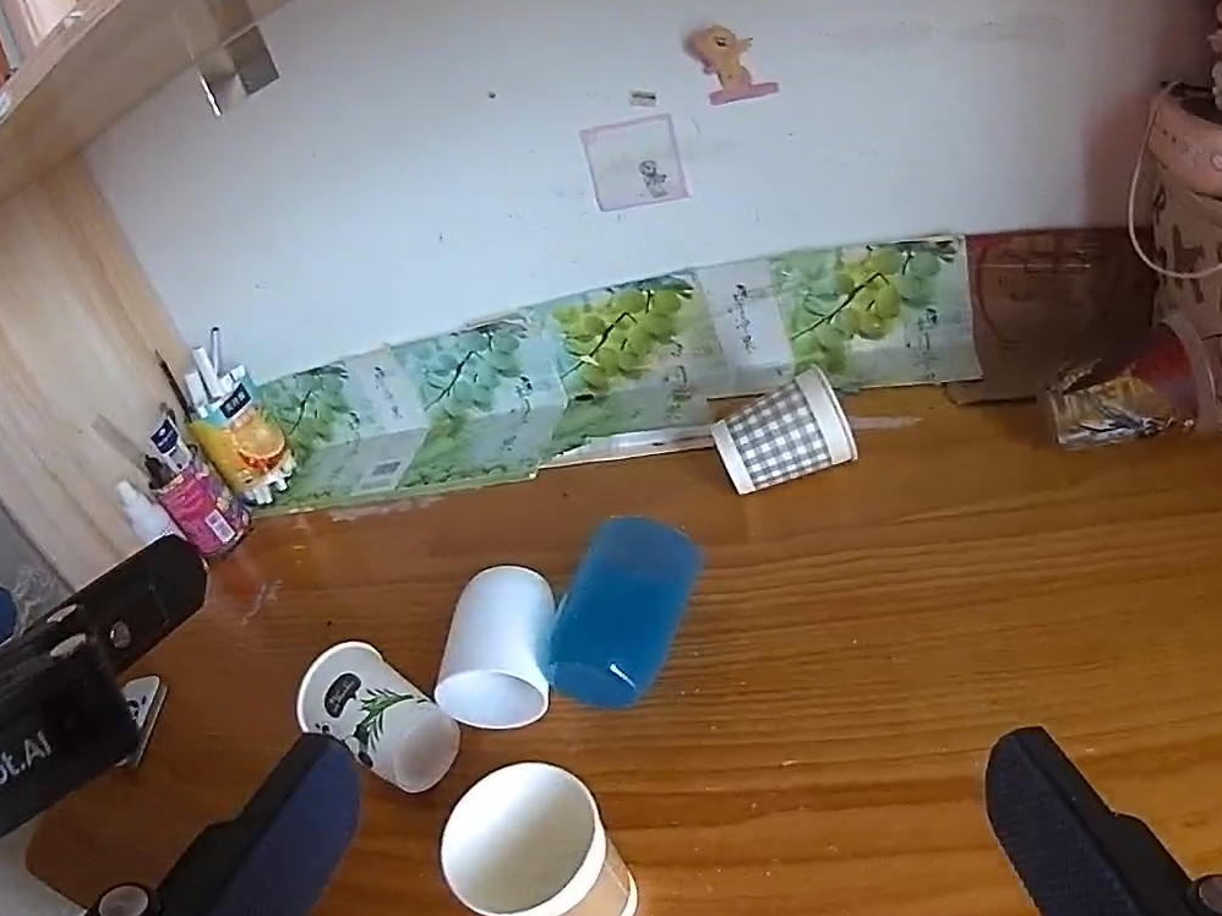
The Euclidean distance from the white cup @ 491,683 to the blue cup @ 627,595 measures 9.4 centimetres.
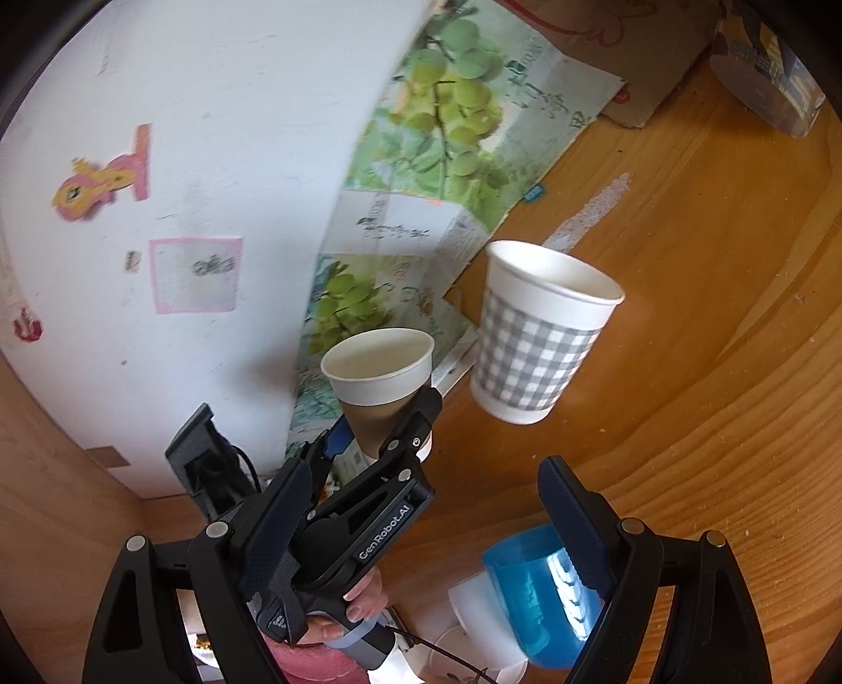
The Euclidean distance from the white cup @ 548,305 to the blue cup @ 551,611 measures 17.4 centimetres.
